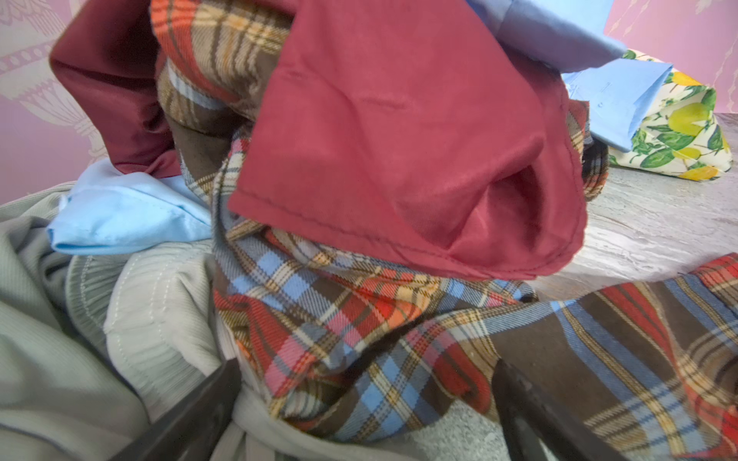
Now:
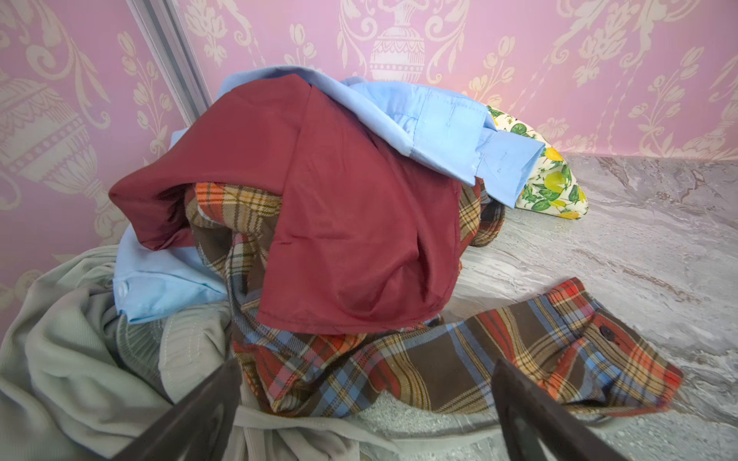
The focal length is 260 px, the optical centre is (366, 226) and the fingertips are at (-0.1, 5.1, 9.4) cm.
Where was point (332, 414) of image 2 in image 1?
[376, 431]
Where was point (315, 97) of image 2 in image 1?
out of view
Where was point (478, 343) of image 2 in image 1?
[609, 333]
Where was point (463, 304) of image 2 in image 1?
[558, 282]
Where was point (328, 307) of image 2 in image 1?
[376, 211]
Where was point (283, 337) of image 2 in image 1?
[293, 289]
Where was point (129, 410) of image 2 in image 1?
[55, 393]
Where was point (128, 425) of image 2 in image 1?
[45, 417]
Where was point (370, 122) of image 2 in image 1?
out of view
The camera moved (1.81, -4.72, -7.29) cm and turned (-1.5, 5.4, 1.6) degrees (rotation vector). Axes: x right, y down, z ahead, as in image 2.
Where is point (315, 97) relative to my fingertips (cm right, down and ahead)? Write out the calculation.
In image 1: out of view, so can't triangulate
Depth ~ 18.7 cm
Right of the camera ~ -3.7 cm
Down from the camera ~ -8.7 cm
Offset = (right, down, depth) - fingertips = (-3.7, -8.7, 18.7) - (-0.1, 5.1, 9.4) = (-3.6, -13.8, 9.3) cm
Would closing now pinch that exact spot? no
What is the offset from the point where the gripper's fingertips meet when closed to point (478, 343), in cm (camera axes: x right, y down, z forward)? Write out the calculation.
In image 1: (609, 333)
Lens distortion: small
With the camera's turn undone = (609, 333) rotated by (1.5, -5.4, -1.6) degrees = (567, 311)
Parallax in x = 567 - 478 = 89 px
Pixels from centre = 567 - 366 = 201 px
Depth = (focal length * move right - pixels from centre * move ahead) / parallax = (260 * 1.81 - 201 * (-7.29)) / 89 = (470.6 - (-1465.29)) / 89 = 1935.89 / 89 = 21.8 cm
Right of the camera ~ 9.4 cm
Down from the camera ~ 9.2 cm
Offset = (right, down, depth) - fingertips = (9.4, 9.2, 21.8) - (-0.1, 5.1, 9.4) = (9.5, 4.1, 12.4) cm
Would closing now pinch that exact spot? no
